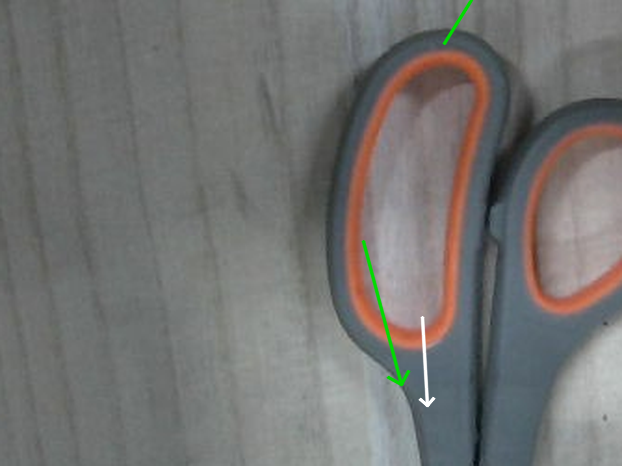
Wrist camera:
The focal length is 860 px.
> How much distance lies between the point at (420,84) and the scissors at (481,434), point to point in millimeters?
81 mm
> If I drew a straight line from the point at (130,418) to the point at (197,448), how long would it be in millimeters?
17 mm
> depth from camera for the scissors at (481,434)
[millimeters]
194 mm
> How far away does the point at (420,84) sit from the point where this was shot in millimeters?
191 mm
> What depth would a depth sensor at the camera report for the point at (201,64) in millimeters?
196 mm
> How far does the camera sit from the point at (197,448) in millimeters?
208 mm
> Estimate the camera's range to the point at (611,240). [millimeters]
190 mm
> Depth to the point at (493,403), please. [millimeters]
190 mm
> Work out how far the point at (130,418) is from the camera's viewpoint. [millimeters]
209 mm
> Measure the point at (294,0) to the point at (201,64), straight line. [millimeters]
25 mm
